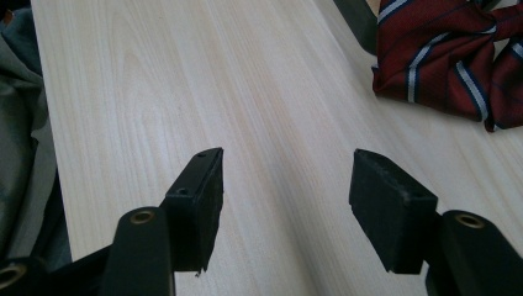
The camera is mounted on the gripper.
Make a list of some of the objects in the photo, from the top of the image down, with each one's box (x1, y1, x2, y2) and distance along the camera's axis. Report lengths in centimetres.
1. red striped bow tie: [374, 0, 523, 132]; 15.3 cm
2. gray cloth: [0, 9, 57, 257]; 25.4 cm

